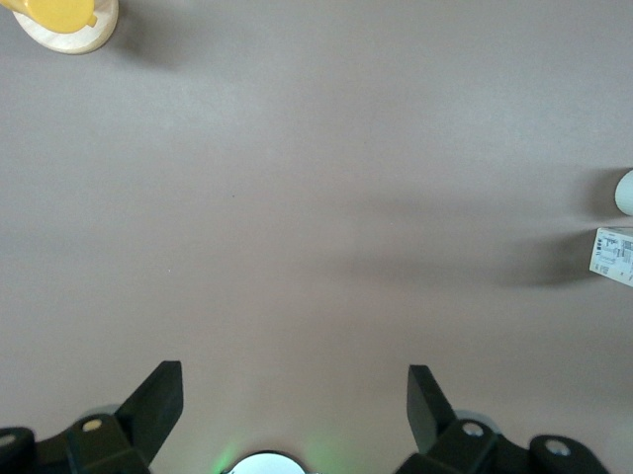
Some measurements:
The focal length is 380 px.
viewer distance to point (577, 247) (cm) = 60.9
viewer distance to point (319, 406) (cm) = 66.2
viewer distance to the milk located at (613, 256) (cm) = 57.4
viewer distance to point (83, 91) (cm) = 52.3
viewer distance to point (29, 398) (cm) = 63.6
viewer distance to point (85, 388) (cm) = 63.6
